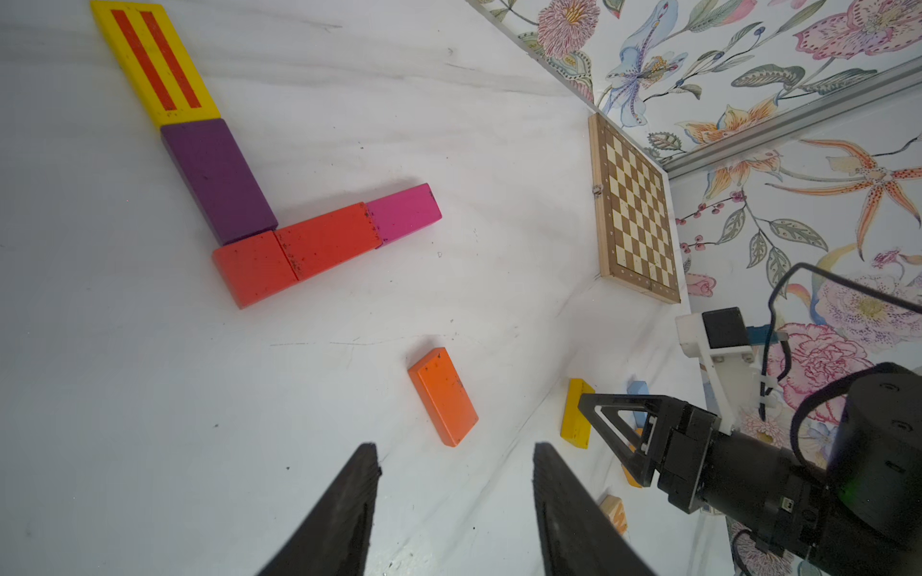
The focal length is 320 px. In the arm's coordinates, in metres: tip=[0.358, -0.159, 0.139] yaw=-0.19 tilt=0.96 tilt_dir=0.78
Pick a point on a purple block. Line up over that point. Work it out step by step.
Purple block: at (203, 149)
Where the gripper would land: (323, 421)
Offset right in the image: about -0.079 m
Offset up in the image: about 0.128 m
Image right, in the arm's axes = (cos(yaw), sin(yaw)) = (cos(-0.19), sin(-0.19)) = (0.982, -0.189)
Image up, in the arm's axes = (-sin(yaw), cos(yaw)) = (0.189, 0.982)
Move = offset right * image right + offset up * image up = -0.079 * (0.982, -0.189) + 0.128 * (0.189, 0.982) = (-0.053, 0.141) m
Goal = tip + move = (0.358, -0.159) + (-0.053, 0.141) = (0.305, -0.018) m
Length of the move = sqrt((-0.053)^2 + 0.141^2) = 0.151 m
Lined up to begin with (within 0.02 m)? 0.151 >= 0.02, so no
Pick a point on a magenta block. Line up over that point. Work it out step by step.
Magenta block: at (401, 212)
Where the gripper would land: (323, 421)
Offset right in the image: about 0.036 m
Offset up in the image: about 0.130 m
Image right, in the arm's axes = (cos(yaw), sin(yaw)) = (cos(-0.19), sin(-0.19)) = (0.982, -0.189)
Image up, in the arm's axes = (-sin(yaw), cos(yaw)) = (0.189, 0.982)
Move = offset right * image right + offset up * image up = 0.036 * (0.982, -0.189) + 0.130 * (0.189, 0.982) = (0.060, 0.121) m
Goal = tip + move = (0.358, -0.159) + (0.060, 0.121) = (0.418, -0.038) m
Length of the move = sqrt(0.060^2 + 0.121^2) = 0.135 m
Lined up to begin with (within 0.02 m)? 0.135 >= 0.02, so no
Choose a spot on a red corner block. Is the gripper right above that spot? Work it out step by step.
Red corner block: at (251, 262)
Where the gripper would land: (323, 421)
Offset right in the image: about -0.049 m
Offset up in the image: about 0.077 m
Image right, in the arm's axes = (cos(yaw), sin(yaw)) = (cos(-0.19), sin(-0.19)) = (0.982, -0.189)
Image up, in the arm's axes = (-sin(yaw), cos(yaw)) = (0.189, 0.982)
Move = offset right * image right + offset up * image up = -0.049 * (0.982, -0.189) + 0.077 * (0.189, 0.982) = (-0.034, 0.085) m
Goal = tip + move = (0.358, -0.159) + (-0.034, 0.085) = (0.324, -0.074) m
Length of the move = sqrt((-0.034)^2 + 0.085^2) = 0.092 m
Lined up (within 0.02 m)? 0.092 >= 0.02, so no
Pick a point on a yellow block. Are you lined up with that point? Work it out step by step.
Yellow block: at (136, 27)
Where the gripper would land: (323, 421)
Offset right in the image: about -0.113 m
Offset up in the image: about 0.177 m
Image right, in the arm's axes = (cos(yaw), sin(yaw)) = (cos(-0.19), sin(-0.19)) = (0.982, -0.189)
Image up, in the arm's axes = (-sin(yaw), cos(yaw)) = (0.189, 0.982)
Move = offset right * image right + offset up * image up = -0.113 * (0.982, -0.189) + 0.177 * (0.189, 0.982) = (-0.078, 0.195) m
Goal = tip + move = (0.358, -0.159) + (-0.078, 0.195) = (0.280, 0.036) m
Length of the move = sqrt((-0.078)^2 + 0.195^2) = 0.210 m
Lined up (within 0.02 m)? 0.210 >= 0.02, so no
